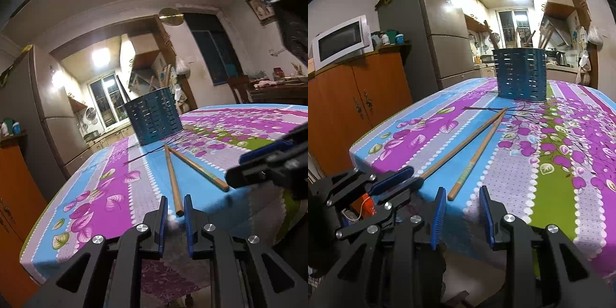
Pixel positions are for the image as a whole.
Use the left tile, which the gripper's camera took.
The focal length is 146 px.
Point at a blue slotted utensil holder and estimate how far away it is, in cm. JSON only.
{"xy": [154, 118], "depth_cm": 40.7}
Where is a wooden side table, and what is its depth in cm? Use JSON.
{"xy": [291, 92], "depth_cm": 66.9}
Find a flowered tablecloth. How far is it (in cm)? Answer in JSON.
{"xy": [100, 189], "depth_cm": 24.7}
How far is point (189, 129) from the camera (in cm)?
42.3
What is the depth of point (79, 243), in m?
0.121
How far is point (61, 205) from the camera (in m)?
0.245
